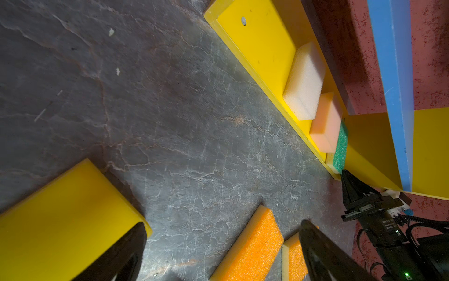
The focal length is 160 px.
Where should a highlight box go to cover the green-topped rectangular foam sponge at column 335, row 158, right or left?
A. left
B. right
B. right
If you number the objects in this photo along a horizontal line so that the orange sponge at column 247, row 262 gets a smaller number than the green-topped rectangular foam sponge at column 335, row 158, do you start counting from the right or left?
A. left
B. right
A. left
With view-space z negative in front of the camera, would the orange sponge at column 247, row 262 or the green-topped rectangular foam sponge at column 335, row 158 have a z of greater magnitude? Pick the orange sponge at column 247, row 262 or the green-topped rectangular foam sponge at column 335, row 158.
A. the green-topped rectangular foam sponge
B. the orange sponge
A. the green-topped rectangular foam sponge
